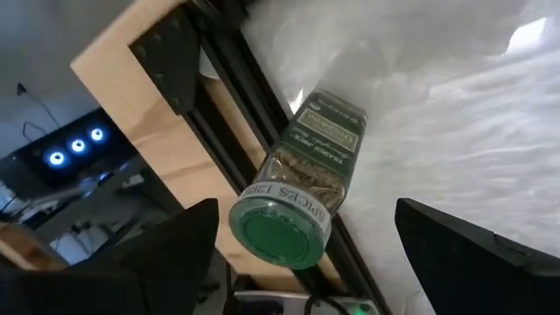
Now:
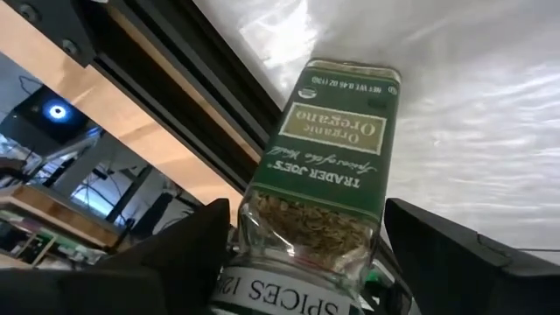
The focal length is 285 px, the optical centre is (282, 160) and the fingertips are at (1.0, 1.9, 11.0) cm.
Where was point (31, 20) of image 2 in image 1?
[159, 83]
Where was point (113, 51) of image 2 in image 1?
[201, 107]
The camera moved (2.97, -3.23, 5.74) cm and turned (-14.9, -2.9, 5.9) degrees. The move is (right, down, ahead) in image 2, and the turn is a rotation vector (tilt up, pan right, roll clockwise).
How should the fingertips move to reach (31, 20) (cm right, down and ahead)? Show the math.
Match in image 1: (159, 83)
Lens distortion: small
Corrected for the turn = (159, 83) rotated by (14.9, 2.9, -5.9) degrees = (152, 13)
Parallax in x = 152 − 31 = 121 px
Pixels from centre = 152 − 282 = -130 px
Depth = (focal length × move right − pixels from centre × move ahead) ÷ parallax = (285 × 2.97 − (-130) × 5.74) ÷ 121 = (846.45 − (-746.2)) ÷ 121 = 1592.65 ÷ 121 = 13.2 cm
Right of the camera ≈ -11.8 cm
Down from the camera ≈ -6.5 cm
From the fingertips = (right, down, depth) − fingertips = (-11.8, -6.5, 13.2) − (1.0, 1.9, 11.0) = (-12.8, -8.4, 2.2) cm
Is that point where the fingertips would close? no
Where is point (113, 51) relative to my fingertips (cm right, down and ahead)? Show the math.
Match in image 1: (201, 107)
Lens distortion: small
Corrected for the turn = (201, 107) rotated by (14.9, 2.9, -5.9) degrees = (201, 35)
Parallax in x = 201 − 113 = 88 px
Pixels from centre = 201 − 282 = -81 px
Depth = (focal length × move right − pixels from centre × move ahead) ÷ parallax = (285 × 2.97 − (-81) × 5.74) ÷ 88 = (846.45 − (-464.94)) ÷ 88 = 1311.39 ÷ 88 = 14.9 cm
Right of the camera ≈ -9.0 cm
Down from the camera ≈ -5.8 cm
From the fingertips = (right, down, depth) − fingertips = (-9.0, -5.8, 14.9) − (1.0, 1.9, 11.0) = (-10.0, -7.7, 3.9) cm
Is that point where the fingertips would close? no
